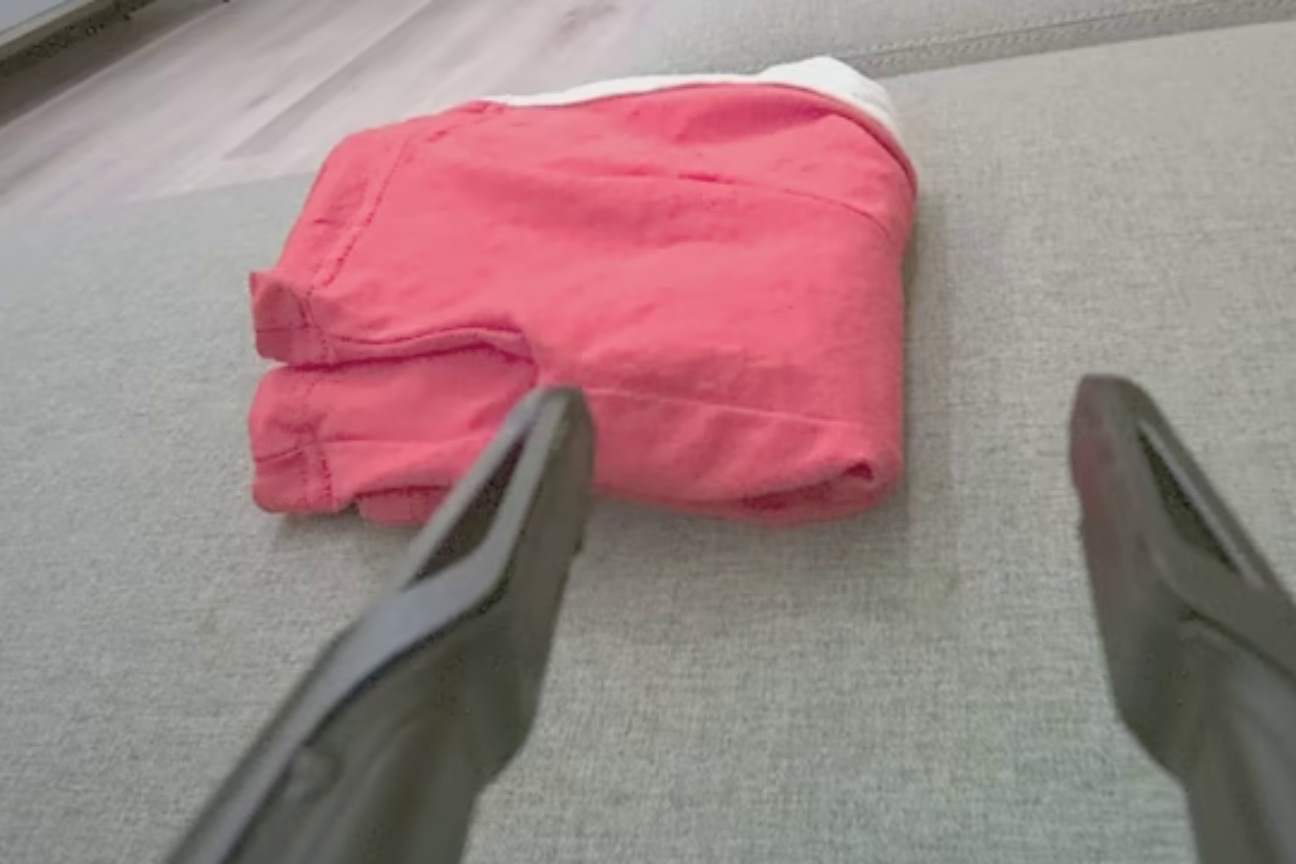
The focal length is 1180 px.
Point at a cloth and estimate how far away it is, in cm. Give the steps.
Pixel: (626, 238)
Opposite edges: (253, 288), (902, 292)
Apparent size = √((902 - 253)² + (292 - 288)²) = 649 px
True size ≈ 14.9 cm
Depth = focal length · true size / apparent size = 1180 · 14.9 / 649 = 27.1 cm
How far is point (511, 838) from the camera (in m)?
0.199
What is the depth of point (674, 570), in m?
0.238
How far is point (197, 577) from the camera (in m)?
0.268
